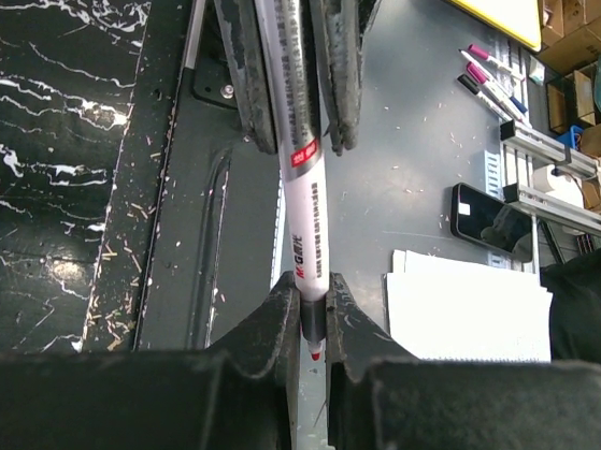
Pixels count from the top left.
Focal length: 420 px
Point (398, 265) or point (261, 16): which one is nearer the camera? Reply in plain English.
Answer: Of point (398, 265) and point (261, 16), the one in front from the camera's view is point (261, 16).
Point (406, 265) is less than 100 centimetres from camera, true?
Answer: yep
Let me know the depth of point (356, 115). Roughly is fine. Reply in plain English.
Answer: From the lens, point (356, 115) is about 9 centimetres away.
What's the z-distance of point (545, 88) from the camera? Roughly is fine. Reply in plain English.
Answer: Point (545, 88) lies at roughly 244 centimetres from the camera.
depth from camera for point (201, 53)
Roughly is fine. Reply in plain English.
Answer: The distance from the camera to point (201, 53) is 44 centimetres.
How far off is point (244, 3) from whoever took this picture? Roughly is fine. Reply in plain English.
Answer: The camera's distance to point (244, 3) comes out to 8 centimetres.
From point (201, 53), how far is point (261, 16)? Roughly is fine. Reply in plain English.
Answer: The vector from point (201, 53) to point (261, 16) has a length of 40 centimetres.
